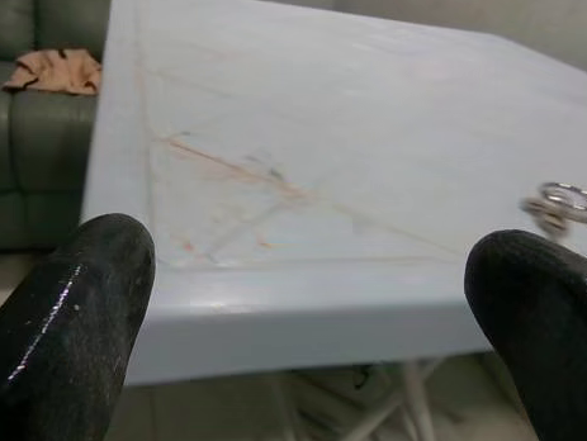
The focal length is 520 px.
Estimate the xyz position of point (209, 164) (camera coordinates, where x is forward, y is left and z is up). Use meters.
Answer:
(0.309, 0.051, 0.035)

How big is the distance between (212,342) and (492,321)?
12.7 cm

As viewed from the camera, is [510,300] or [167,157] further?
[167,157]

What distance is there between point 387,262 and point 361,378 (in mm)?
884

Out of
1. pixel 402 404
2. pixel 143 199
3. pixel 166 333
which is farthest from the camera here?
pixel 402 404

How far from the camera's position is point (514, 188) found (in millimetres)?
365

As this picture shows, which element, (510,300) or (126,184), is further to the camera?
(126,184)

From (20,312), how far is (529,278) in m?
0.076

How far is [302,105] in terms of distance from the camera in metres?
0.437

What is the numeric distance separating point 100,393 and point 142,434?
0.916m

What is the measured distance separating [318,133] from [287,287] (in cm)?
19.2

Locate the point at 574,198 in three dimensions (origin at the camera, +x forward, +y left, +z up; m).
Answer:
(0.368, -0.200, 0.016)

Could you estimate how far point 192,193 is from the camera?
27.5 cm

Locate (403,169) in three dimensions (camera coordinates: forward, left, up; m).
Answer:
(0.360, -0.077, 0.037)

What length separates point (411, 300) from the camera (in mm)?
236

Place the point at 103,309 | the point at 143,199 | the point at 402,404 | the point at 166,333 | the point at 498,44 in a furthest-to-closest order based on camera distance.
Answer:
the point at 498,44 > the point at 402,404 > the point at 143,199 > the point at 166,333 > the point at 103,309

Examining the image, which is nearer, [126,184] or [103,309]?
[103,309]

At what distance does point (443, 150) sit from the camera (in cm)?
40.8

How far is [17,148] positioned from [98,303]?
1015mm

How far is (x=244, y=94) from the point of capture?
1.426ft

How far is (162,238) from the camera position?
9.24 inches

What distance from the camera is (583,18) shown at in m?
0.953

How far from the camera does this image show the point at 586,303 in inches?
2.81
